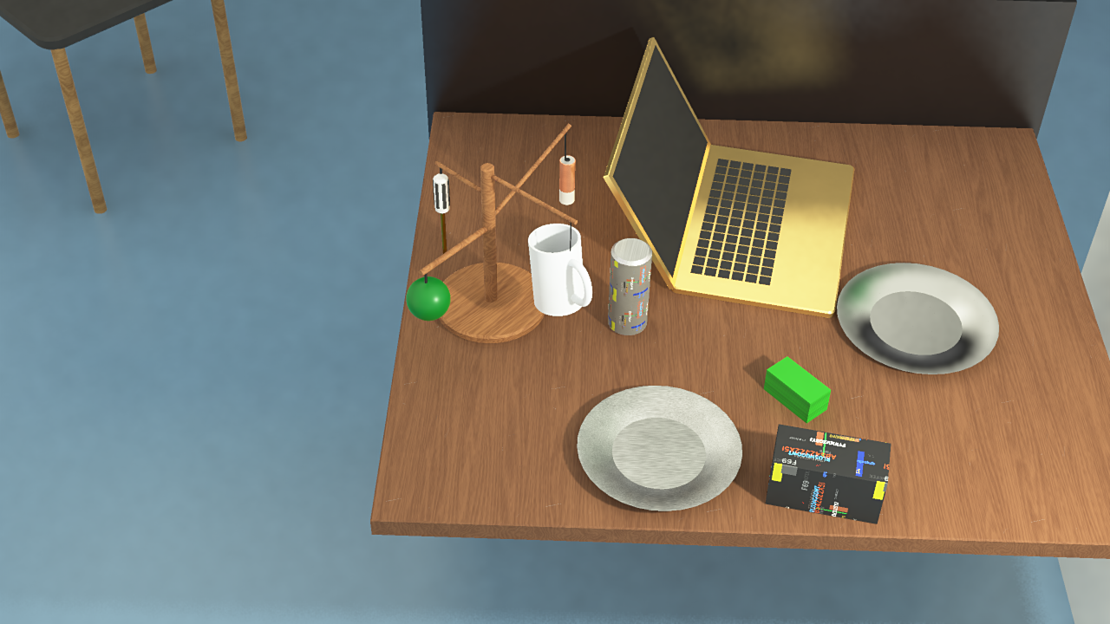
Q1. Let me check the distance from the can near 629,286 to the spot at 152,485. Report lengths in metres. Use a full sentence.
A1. The Euclidean distance from the can near 629,286 to the spot at 152,485 measures 1.22 m.

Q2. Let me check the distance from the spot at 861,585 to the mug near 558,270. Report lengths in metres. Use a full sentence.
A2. The Euclidean distance from the spot at 861,585 to the mug near 558,270 measures 1.05 m.

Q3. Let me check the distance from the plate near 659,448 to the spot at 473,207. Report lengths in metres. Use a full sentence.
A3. The Euclidean distance from the plate near 659,448 to the spot at 473,207 measures 0.53 m.

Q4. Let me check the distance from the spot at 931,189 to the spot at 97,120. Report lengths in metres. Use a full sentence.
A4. The Euclidean distance from the spot at 931,189 to the spot at 97,120 measures 2.13 m.

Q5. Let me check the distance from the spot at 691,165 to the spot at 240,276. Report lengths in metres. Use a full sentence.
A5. The Euclidean distance from the spot at 691,165 to the spot at 240,276 measures 1.30 m.

